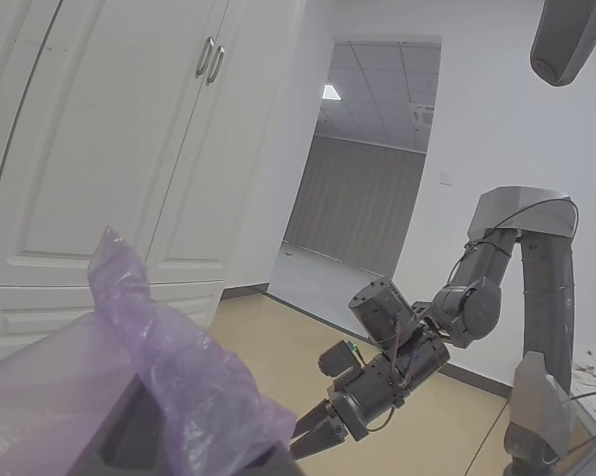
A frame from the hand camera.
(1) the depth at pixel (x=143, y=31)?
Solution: 493 mm
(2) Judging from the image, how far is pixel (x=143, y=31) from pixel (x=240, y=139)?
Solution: 457 mm
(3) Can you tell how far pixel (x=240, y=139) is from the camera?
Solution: 915 mm
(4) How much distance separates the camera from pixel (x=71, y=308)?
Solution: 558 mm
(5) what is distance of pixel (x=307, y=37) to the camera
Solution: 2229 mm
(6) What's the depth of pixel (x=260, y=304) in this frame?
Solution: 2535 mm
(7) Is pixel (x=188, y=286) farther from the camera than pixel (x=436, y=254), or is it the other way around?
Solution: Pixel (x=436, y=254)
